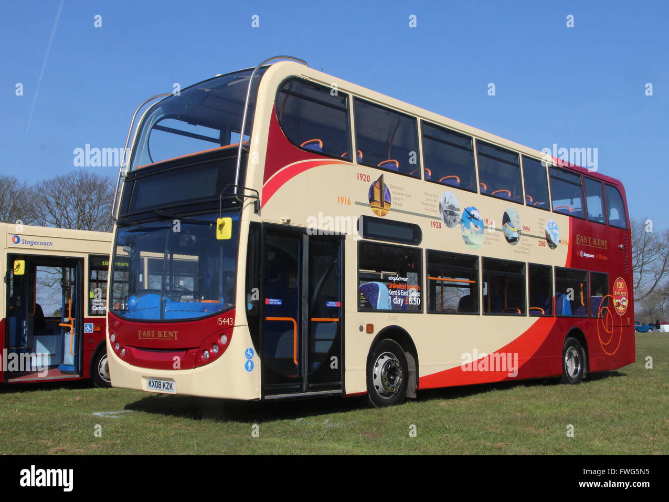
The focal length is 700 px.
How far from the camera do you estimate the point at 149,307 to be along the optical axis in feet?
30.1

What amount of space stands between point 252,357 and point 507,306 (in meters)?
6.53

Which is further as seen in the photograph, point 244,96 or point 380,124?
point 380,124

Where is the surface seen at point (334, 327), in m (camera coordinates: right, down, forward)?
(0.00, 1.04, 9.63)

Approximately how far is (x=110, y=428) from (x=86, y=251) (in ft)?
20.8

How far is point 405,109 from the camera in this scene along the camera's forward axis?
450 inches

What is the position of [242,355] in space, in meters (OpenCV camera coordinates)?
(-1.08, 1.22, 8.23)

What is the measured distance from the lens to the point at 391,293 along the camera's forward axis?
1071 centimetres

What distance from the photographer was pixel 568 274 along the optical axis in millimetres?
15178

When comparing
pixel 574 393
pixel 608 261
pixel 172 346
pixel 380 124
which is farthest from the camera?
pixel 608 261

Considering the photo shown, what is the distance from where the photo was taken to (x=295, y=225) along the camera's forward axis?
30.1 ft

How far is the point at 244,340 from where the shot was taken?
8.27 meters

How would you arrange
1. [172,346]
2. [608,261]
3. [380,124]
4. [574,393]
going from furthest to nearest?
[608,261], [574,393], [380,124], [172,346]

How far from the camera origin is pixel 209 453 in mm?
6696

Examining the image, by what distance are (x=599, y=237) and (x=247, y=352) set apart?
11061 millimetres

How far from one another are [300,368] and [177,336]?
5.32 feet

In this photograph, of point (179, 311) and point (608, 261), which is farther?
point (608, 261)

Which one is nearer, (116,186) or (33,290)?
(116,186)

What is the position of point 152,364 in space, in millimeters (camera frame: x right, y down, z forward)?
(-2321, 1441, 8977)

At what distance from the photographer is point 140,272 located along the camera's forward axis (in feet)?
30.7

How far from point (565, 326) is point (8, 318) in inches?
432

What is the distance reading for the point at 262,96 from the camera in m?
8.89

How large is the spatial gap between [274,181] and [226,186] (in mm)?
713
